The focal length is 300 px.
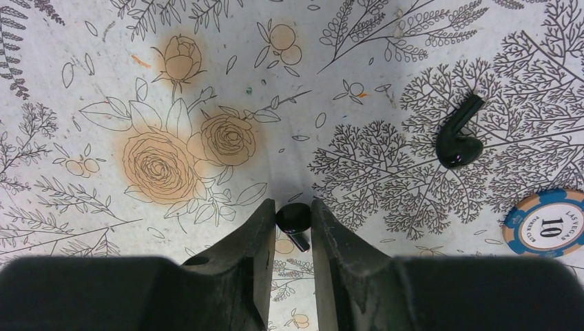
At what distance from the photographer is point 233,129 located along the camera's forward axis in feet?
0.454

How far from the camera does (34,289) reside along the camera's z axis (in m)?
0.031

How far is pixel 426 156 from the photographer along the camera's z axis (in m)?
0.135

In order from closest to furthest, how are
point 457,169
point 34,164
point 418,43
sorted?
point 418,43 < point 457,169 < point 34,164

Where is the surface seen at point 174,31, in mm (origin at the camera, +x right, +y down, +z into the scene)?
(-50, -57, 122)

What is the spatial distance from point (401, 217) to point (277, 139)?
0.074 m

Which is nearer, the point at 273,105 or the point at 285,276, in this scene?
the point at 273,105

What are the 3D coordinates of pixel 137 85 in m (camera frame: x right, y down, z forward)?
(-0.071, -0.038, 0.133)

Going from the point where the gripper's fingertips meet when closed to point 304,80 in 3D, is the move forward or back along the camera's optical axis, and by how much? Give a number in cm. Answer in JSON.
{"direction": "back", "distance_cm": 2.4}

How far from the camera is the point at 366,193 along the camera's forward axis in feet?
0.480

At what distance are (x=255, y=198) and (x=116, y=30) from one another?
97 mm

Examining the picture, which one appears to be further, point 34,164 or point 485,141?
point 34,164

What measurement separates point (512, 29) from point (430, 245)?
0.341ft

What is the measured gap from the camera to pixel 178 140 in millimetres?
144

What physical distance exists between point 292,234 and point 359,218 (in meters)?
0.035

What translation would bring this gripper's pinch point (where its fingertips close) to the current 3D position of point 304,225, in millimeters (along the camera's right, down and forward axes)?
(6, 10, 2)

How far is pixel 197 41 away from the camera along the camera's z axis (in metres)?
0.123

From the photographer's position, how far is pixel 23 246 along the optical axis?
0.616 ft

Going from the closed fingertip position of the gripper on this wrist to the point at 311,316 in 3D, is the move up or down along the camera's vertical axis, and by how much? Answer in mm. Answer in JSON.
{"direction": "down", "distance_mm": 77}

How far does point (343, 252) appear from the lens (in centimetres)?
8.0

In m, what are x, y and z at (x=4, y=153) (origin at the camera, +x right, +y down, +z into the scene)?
(-0.155, -0.008, 0.157)

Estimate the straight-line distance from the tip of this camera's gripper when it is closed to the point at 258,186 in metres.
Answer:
0.020

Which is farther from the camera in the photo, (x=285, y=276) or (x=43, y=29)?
(x=285, y=276)

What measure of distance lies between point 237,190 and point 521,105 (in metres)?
0.132

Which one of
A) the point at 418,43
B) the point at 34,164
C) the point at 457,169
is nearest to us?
the point at 418,43

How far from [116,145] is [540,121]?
0.636ft

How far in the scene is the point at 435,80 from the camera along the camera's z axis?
0.394 feet
